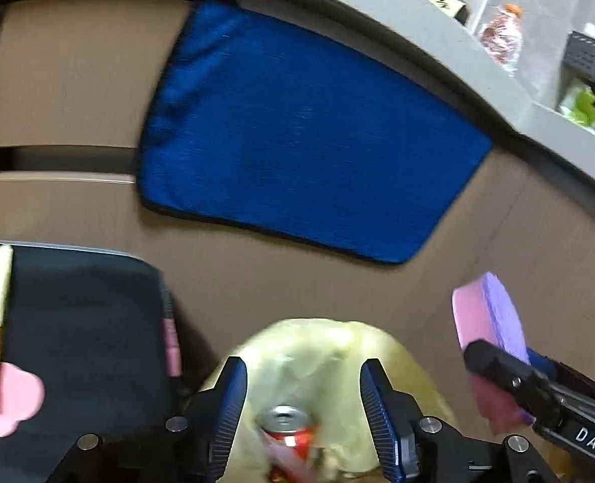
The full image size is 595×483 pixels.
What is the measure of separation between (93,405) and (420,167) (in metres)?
0.380

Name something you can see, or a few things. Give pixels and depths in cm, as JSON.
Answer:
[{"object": "crushed red can", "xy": [288, 438], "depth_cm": 26.4}, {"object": "sponge", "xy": [492, 314], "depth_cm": 15.8}, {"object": "yellow bag", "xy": [326, 355], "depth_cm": 28.5}, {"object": "blue cloth", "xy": [301, 143], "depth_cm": 26.7}]

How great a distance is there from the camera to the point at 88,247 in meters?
0.250

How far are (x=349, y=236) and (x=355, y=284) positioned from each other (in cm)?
9.3

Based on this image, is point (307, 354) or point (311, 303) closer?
point (307, 354)

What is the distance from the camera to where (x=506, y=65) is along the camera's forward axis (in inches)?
17.75

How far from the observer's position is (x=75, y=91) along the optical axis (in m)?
0.174

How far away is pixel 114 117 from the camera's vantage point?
20.1 centimetres

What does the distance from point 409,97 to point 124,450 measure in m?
0.331

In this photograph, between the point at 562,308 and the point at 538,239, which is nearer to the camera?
the point at 562,308

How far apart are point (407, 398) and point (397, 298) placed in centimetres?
41.0

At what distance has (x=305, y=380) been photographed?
0.286 metres

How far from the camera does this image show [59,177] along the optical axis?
20.6 cm

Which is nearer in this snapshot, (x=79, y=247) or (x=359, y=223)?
(x=79, y=247)

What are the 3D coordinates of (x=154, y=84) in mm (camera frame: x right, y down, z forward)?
(-108, -124, 198)

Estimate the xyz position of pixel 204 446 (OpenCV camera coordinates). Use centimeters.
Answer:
(-2.4, 5.1, 6.3)

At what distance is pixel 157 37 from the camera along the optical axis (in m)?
0.178

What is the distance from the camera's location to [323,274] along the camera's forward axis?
38.0 cm
